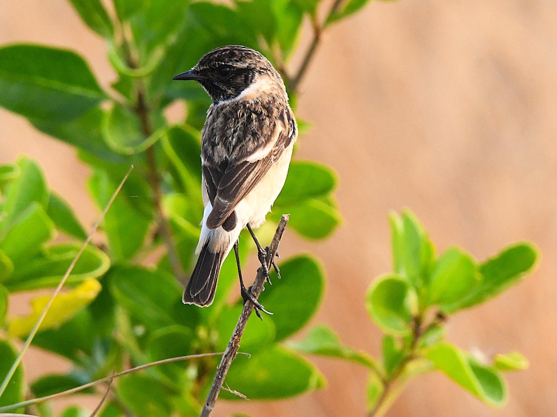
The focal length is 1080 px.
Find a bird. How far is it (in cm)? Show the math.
Position in the image: (237, 159)
Edge pixels: (211, 303), (250, 49)
Apparent span = √((250 − 211)² + (303 − 49)²) = 257 px
Actual span ≈ 9.7 cm
Depth = focal length × actual span ÷ apparent span = 1080 × 9.7 ÷ 257 = 40.8 cm
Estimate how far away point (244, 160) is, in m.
0.400
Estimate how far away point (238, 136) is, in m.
0.405
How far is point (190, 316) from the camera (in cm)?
57.5
